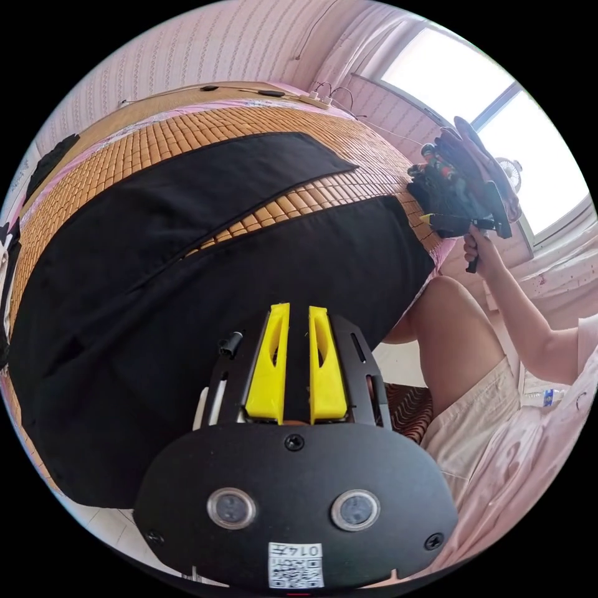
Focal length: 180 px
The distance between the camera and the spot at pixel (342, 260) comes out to 0.24 metres.
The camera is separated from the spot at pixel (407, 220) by 0.36 metres.
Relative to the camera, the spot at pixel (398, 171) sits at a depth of 0.50 metres.
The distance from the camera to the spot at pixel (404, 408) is 0.28 metres.
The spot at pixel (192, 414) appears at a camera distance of 0.14 metres.
